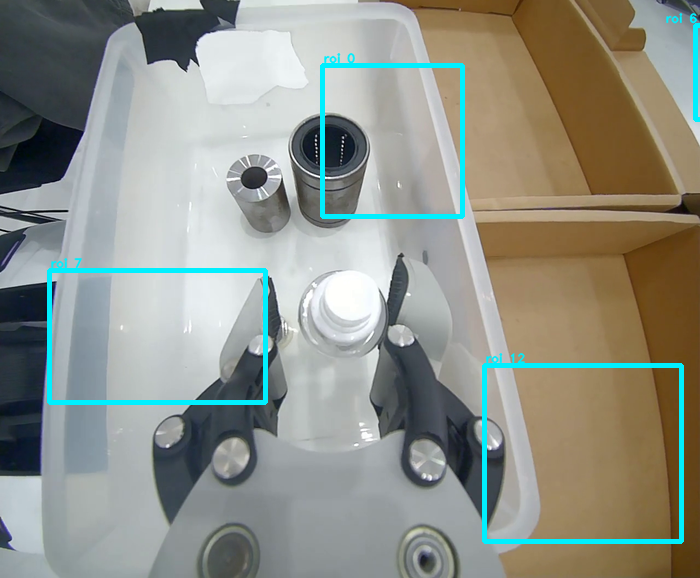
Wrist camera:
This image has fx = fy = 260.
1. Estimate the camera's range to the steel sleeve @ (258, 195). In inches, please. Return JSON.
{"answer_in": 6.9}
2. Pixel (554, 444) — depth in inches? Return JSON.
{"answer_in": 7.3}
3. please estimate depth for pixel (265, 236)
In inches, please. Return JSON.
{"answer_in": 8.7}
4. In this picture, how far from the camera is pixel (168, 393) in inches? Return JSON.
{"answer_in": 7.3}
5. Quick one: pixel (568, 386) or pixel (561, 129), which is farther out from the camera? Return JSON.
{"answer": "pixel (561, 129)"}
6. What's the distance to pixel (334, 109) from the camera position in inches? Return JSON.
{"answer_in": 9.0}
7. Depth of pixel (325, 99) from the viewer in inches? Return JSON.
{"answer_in": 8.6}
